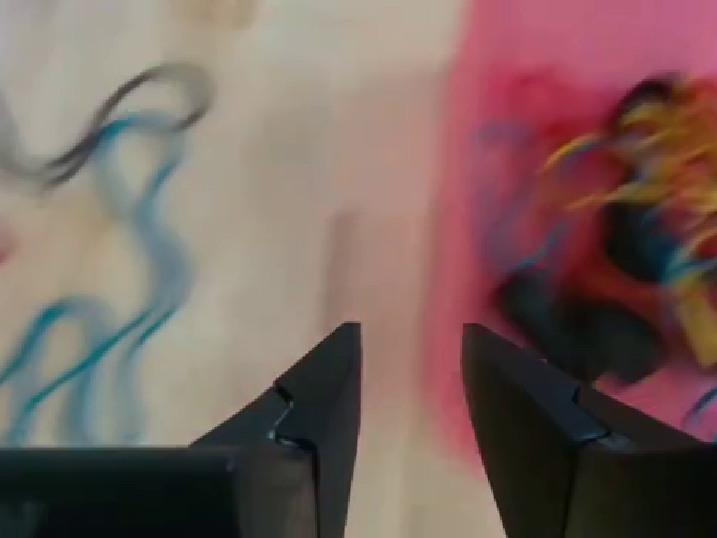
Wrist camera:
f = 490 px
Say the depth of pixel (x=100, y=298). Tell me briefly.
199 millimeters or so.
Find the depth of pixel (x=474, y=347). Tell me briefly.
I'd estimate 97 millimeters.
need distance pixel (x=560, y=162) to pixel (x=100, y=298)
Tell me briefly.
The distance is about 206 millimeters.
